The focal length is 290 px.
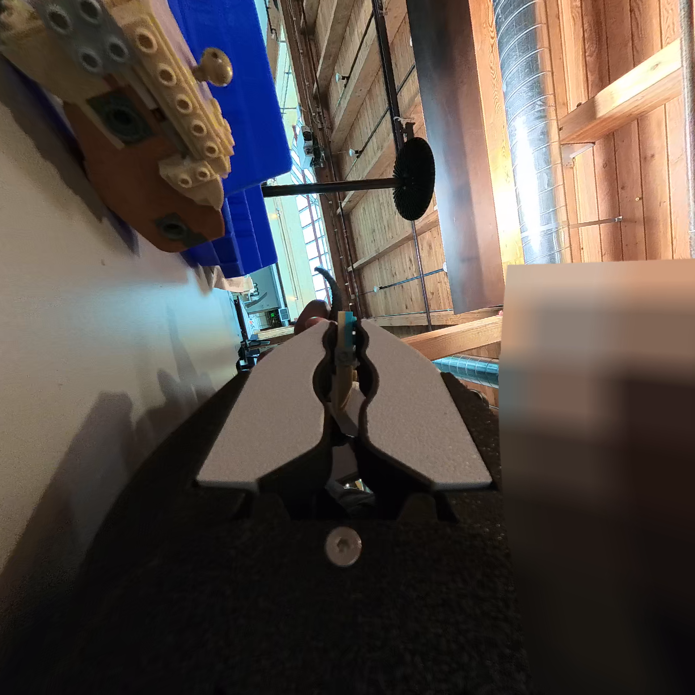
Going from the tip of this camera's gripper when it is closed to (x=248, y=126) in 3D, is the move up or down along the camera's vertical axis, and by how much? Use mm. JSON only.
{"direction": "up", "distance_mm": 151}

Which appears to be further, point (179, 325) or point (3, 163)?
point (179, 325)

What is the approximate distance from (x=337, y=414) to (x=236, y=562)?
10.9 centimetres

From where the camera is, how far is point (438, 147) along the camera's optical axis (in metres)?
2.152

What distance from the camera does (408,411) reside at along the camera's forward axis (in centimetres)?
8.0

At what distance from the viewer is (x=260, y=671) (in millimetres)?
37

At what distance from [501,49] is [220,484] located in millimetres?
2645

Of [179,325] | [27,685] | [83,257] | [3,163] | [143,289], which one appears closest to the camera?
[27,685]

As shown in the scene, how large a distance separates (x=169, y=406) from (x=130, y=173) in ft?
0.348

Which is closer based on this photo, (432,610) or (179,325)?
(432,610)

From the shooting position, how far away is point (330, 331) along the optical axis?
0.381 feet

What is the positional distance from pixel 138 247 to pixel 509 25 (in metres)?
2.560

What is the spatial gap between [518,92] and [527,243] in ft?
2.796

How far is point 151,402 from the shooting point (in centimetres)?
12.8

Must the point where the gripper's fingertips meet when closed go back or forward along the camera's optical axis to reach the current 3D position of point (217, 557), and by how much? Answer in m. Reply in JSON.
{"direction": "back", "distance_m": 0.095}

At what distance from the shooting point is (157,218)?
0.466 feet

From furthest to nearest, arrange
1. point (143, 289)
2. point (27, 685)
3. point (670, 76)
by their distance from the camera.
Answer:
point (670, 76) → point (143, 289) → point (27, 685)

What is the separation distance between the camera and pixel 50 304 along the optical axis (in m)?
0.078

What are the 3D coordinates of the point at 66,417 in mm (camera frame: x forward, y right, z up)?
(74, -71, -18)

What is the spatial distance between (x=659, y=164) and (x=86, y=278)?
2.872 metres

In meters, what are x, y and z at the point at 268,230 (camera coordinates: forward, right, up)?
(0.417, -0.114, 0.167)

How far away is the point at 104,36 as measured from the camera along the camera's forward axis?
7.9 cm

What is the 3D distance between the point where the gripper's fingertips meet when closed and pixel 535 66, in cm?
242.0

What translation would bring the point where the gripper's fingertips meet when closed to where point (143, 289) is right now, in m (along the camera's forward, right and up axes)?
(0.008, -0.105, 0.019)

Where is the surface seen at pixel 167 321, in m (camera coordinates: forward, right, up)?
(0.179, -0.111, 0.016)

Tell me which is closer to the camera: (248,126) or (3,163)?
(3,163)

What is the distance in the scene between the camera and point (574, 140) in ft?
6.548
